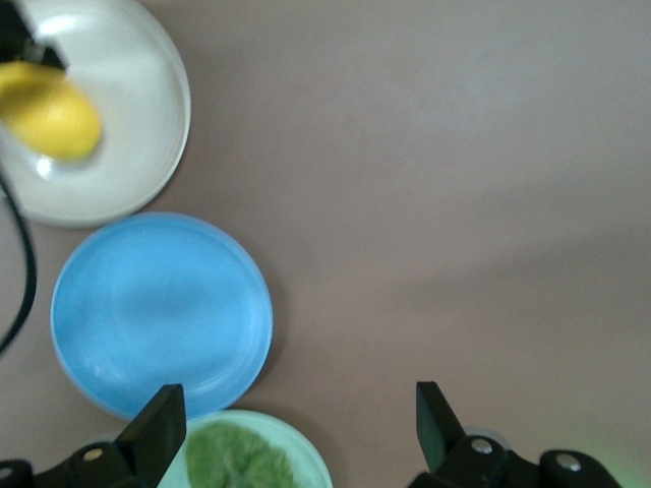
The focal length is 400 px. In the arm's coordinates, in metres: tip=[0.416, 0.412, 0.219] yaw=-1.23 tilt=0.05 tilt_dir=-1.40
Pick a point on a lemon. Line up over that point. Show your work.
Lemon: pixel (46, 111)
Spot straight below the gripper: (304, 280)
Offset right in the picture ≈ -0.193 m
Offset up in the picture ≈ 0.148 m
Picture right, in the arm's axes = (cos(yaw), sin(yaw)) = (cos(-1.23), sin(-1.23)) = (0.334, -0.942)
Picture up, in the arm's axes = (-sin(yaw), cos(yaw)) = (0.942, 0.334)
Move = offset right × picture right + offset up × picture up = -0.193 × (0.334, -0.942) + 0.148 × (0.942, 0.334) = (0.075, 0.231) m
New position = tip + move = (0.416, 0.412) + (0.075, 0.231) = (0.491, 0.643) m
Distance to move = √(0.075² + 0.231²) = 0.243 m
Lined up before the move (within 0.02 m)? 0.243 ≥ 0.02, so no
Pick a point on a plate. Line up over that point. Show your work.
Plate: pixel (161, 302)
Spot straight below the gripper: (304, 280)
Offset right in the picture ≈ -0.132 m
Offset up in the picture ≈ -0.016 m
Picture right, in the arm's axes = (cos(yaw), sin(yaw)) = (cos(-1.23), sin(-1.23)) = (0.334, -0.942)
Picture up, in the arm's axes = (-sin(yaw), cos(yaw)) = (0.942, 0.334)
Move = offset right × picture right + offset up × picture up = -0.132 × (0.334, -0.942) + (-0.016) × (0.942, 0.334) = (-0.059, 0.119) m
New position = tip + move = (0.416, 0.412) + (-0.059, 0.119) = (0.357, 0.531) m
Distance to move = √((-0.059)² + 0.119²) = 0.133 m
Lined up before the move (within 0.02 m)? 0.133 ≥ 0.02, so no
